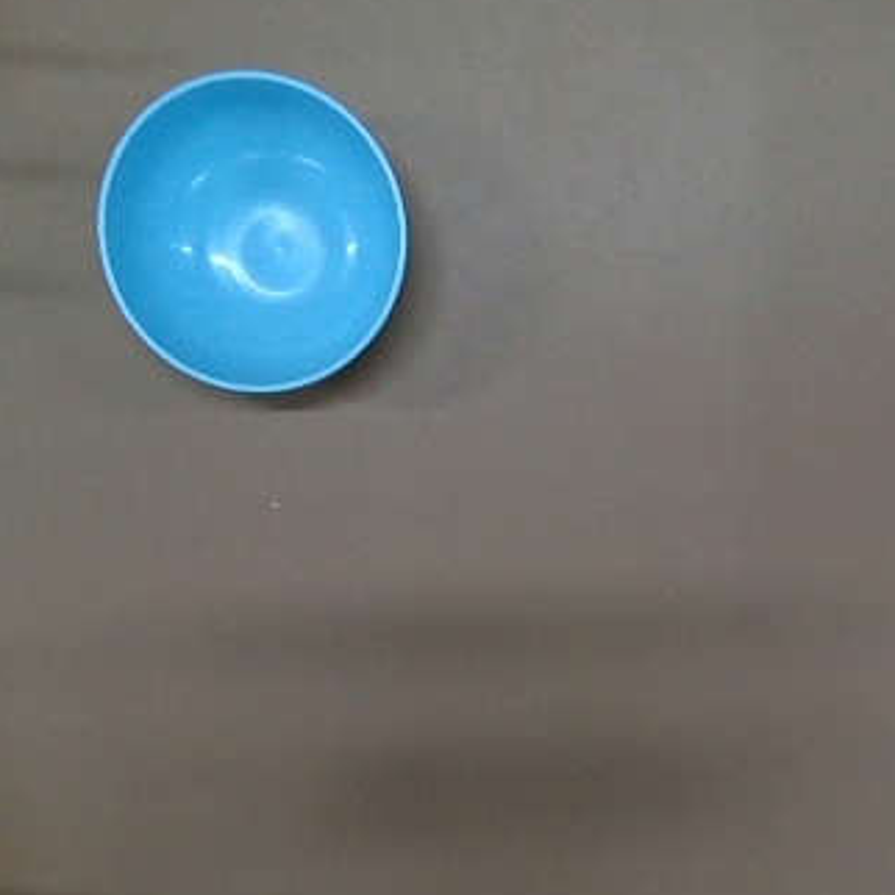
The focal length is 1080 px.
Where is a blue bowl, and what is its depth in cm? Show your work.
Location: (251, 198)
Opposite edges: (251, 73), (251, 390)
Apparent size = 390 − 73 = 317 px
Real size ≈ 13.3 cm
Distance from the camera = focal length × real size / apparent size = 1080 × 13.3 / 317 = 45.3 cm
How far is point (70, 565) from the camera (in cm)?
54.7
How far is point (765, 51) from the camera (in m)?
0.499
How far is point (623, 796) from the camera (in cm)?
57.4
